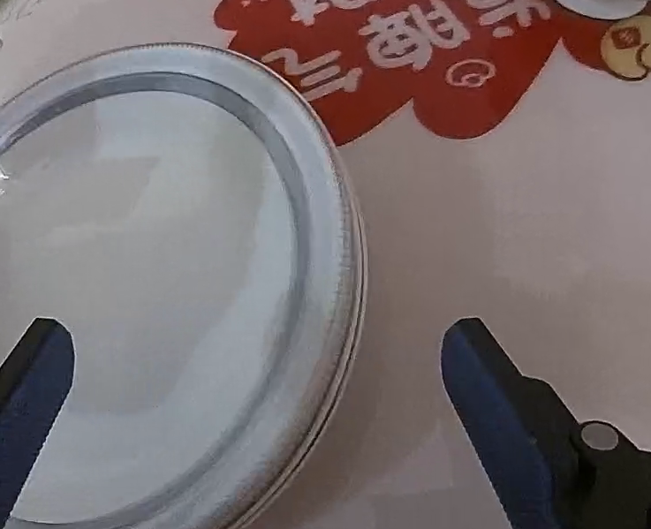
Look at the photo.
Please compute the straight-line distance between the surface at (404, 447) and the surface at (45, 209).
Answer:
Roughly 16.6 cm
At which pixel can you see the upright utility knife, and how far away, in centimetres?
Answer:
I don't see any upright utility knife in this image.
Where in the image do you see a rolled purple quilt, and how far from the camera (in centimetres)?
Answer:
No rolled purple quilt in view, so I can't say.
Point to the stacked plates.
Answer:
(133, 296)
